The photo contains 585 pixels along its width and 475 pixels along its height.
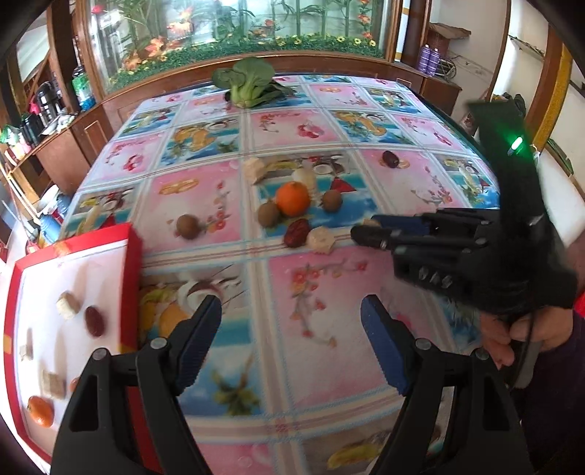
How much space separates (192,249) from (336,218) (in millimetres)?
142

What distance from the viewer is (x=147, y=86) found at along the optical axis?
815mm

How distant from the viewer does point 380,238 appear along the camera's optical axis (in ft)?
0.508

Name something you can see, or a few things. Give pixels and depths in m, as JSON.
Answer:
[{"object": "tablecloth", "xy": [329, 278], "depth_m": 0.182}]

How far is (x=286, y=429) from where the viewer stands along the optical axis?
112mm

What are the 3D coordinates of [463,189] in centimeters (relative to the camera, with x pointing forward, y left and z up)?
(25.8, -26.1, 7.7)

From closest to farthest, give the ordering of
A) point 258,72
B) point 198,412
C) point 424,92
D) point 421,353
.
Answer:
1. point 421,353
2. point 198,412
3. point 258,72
4. point 424,92

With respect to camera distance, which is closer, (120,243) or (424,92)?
(120,243)

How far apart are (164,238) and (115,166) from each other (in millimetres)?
215

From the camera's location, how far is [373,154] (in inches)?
11.20

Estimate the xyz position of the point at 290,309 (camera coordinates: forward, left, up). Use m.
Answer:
(0.167, 0.000, -0.053)

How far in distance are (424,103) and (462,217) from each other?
1.795 ft

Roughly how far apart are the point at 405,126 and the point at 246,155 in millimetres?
312

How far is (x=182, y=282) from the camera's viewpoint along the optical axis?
176 millimetres

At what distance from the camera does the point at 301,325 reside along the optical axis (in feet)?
0.523

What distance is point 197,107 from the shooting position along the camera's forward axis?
15.34 inches

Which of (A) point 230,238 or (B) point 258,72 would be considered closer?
(A) point 230,238

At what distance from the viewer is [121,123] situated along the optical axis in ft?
3.022
